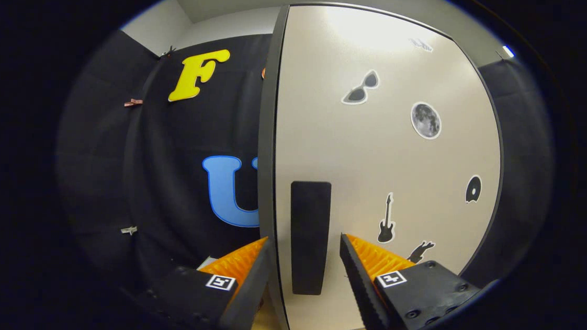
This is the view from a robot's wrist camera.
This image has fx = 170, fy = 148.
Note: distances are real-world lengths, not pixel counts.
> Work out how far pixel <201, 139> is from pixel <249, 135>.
19.7 cm
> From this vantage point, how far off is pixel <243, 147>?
55.6 cm
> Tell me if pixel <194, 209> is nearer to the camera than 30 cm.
No
